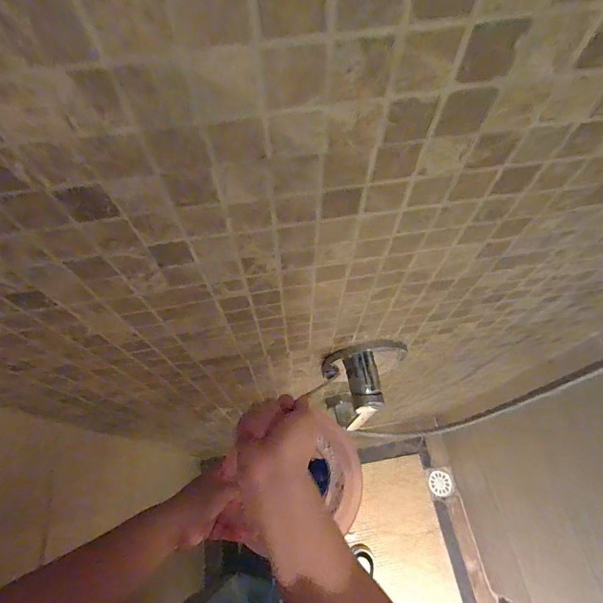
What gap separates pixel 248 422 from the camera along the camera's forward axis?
1.381ft

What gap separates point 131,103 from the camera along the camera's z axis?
0.150 meters

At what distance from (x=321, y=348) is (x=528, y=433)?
2.758 ft

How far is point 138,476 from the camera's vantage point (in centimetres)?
70.4

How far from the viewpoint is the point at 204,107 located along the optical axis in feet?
0.510

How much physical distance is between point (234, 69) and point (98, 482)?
699 mm

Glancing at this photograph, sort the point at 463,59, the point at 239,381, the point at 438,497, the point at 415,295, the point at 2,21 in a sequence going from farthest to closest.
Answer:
the point at 438,497, the point at 239,381, the point at 415,295, the point at 463,59, the point at 2,21

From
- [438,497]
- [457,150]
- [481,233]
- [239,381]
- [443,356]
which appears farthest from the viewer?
[438,497]

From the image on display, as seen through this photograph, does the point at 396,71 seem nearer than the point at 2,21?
No

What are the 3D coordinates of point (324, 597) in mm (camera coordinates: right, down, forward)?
(20, 257, 318)

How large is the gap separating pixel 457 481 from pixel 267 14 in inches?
61.75

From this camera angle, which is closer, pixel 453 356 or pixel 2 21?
pixel 2 21

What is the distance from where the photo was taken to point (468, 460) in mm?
1298

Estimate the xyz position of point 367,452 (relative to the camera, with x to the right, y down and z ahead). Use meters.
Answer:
(0.242, 0.552, 1.341)

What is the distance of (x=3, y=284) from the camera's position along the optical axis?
242 millimetres

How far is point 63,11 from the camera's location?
119 mm

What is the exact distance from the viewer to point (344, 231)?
9.84 inches

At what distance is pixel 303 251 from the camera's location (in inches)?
10.42

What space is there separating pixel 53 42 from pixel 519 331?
58.6cm

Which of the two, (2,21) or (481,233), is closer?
(2,21)

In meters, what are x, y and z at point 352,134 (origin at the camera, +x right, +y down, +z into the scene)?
(0.025, -0.082, 0.179)

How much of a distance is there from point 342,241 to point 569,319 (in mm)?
437

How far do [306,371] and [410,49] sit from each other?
1.498 ft
